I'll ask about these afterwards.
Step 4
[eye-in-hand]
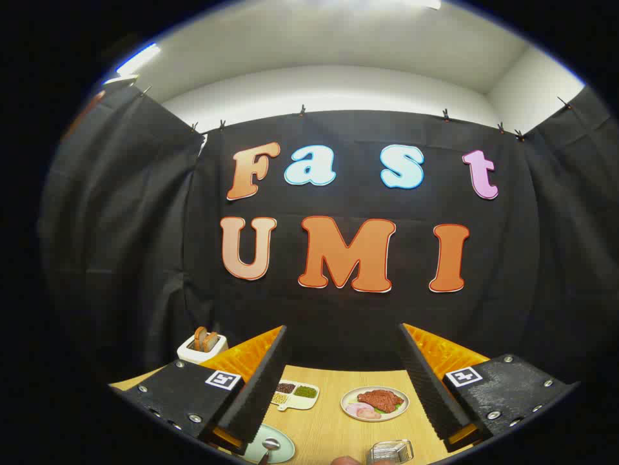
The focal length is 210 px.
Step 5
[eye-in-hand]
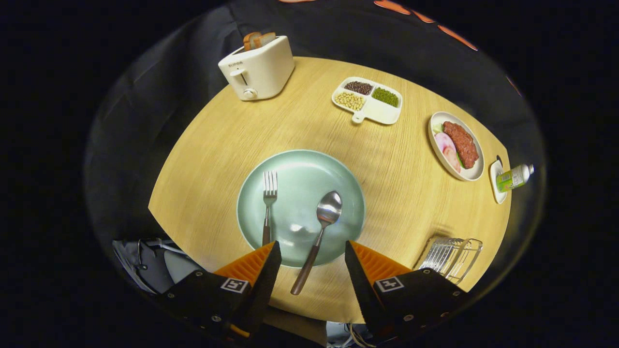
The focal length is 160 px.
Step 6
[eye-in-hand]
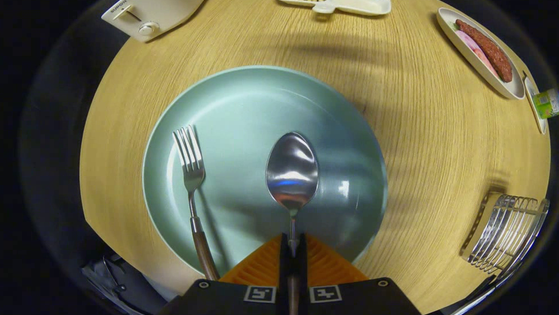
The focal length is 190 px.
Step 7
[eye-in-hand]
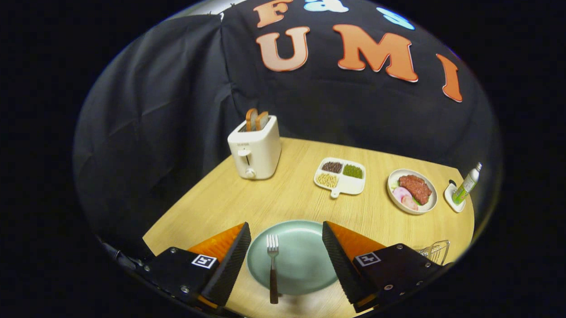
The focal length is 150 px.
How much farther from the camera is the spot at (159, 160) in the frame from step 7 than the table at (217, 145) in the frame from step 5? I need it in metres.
0.269 m.
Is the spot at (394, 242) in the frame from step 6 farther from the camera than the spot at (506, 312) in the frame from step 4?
No.
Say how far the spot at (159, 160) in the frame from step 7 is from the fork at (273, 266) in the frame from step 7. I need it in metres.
Approximately 0.814 m.
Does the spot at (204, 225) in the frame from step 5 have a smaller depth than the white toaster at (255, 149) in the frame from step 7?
Yes.
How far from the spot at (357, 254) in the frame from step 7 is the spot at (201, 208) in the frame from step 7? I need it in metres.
Approximately 0.478 m.
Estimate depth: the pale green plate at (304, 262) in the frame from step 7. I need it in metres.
Approximately 0.237 m.
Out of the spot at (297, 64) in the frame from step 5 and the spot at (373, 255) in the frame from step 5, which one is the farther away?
The spot at (297, 64) in the frame from step 5.
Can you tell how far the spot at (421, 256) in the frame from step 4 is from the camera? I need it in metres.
Approximately 0.738 m.
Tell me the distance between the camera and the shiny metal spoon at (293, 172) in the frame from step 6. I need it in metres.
Approximately 0.149 m.
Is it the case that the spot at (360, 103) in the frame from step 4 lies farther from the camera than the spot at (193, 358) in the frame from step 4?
Yes.
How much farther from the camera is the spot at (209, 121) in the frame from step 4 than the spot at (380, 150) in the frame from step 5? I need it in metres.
0.930 m.
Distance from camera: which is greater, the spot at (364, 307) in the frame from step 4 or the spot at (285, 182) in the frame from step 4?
The spot at (285, 182) in the frame from step 4.
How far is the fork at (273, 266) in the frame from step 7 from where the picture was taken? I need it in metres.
Approximately 0.230 m.
